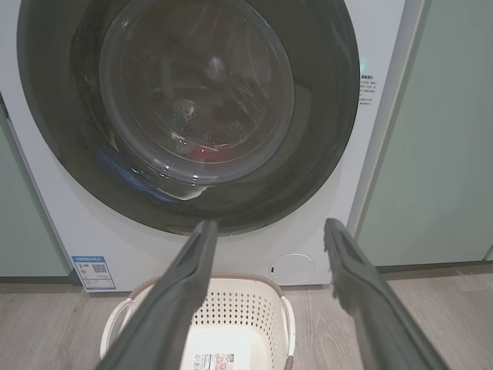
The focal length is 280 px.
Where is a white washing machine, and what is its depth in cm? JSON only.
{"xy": [190, 104], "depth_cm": 46.6}
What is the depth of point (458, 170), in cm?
57.8
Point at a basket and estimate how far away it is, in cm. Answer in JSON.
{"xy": [243, 321], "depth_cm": 61.4}
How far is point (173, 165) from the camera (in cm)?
52.1
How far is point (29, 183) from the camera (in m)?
0.484
